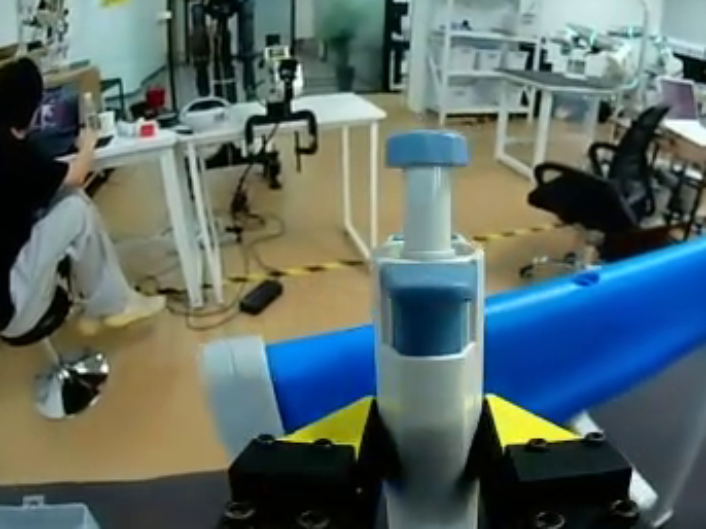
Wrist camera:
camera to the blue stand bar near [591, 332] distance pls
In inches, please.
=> Depth: 6.5 in.
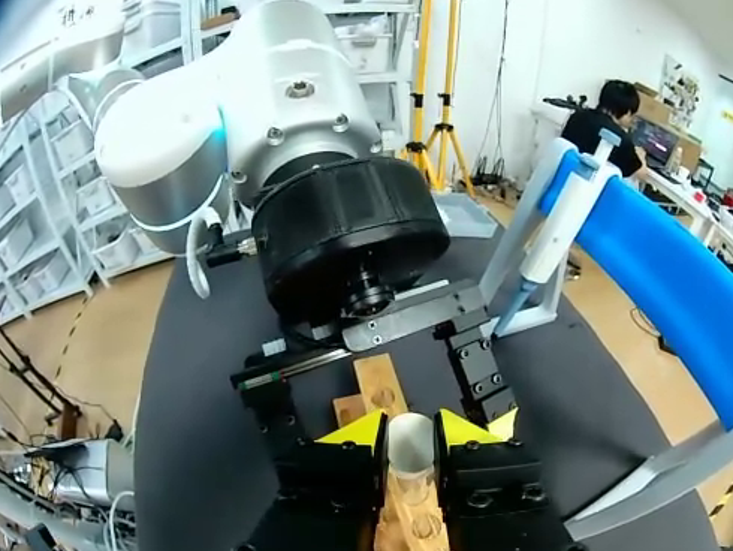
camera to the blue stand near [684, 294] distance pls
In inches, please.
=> Depth: 5.0 in.
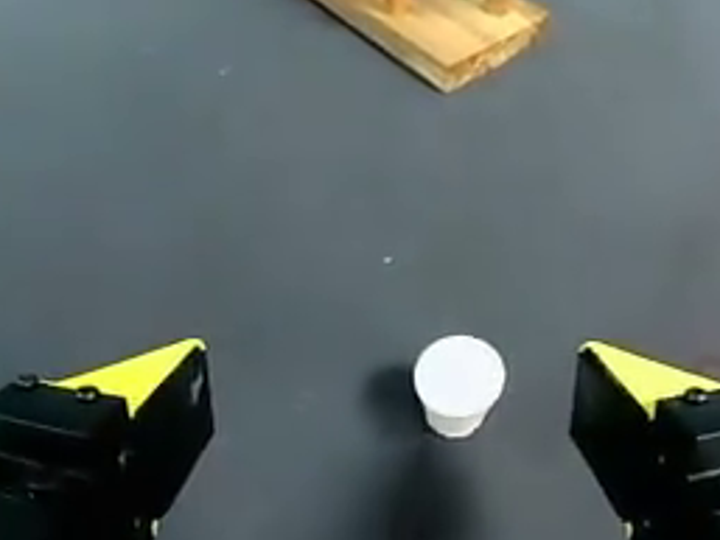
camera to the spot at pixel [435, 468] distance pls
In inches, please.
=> Depth: 6.0 in.
